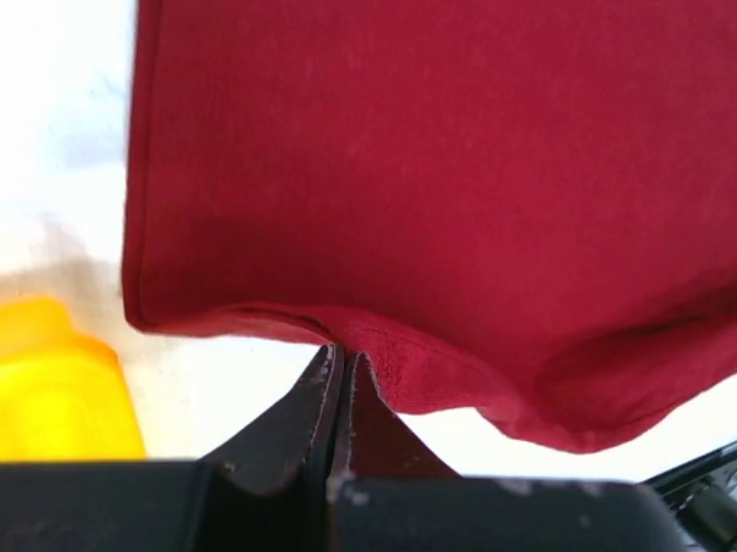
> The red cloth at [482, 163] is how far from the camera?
About 27 centimeters.
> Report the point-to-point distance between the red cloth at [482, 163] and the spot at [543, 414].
About 18 centimeters.
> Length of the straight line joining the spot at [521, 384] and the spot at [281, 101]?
About 23 centimeters.
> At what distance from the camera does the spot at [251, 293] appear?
About 24 centimeters.
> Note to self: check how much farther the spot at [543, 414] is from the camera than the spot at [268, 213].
About 13 centimeters.
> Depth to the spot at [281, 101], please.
About 21 centimeters.
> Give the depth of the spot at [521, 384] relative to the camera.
About 35 centimeters.
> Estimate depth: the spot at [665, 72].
About 29 centimeters.
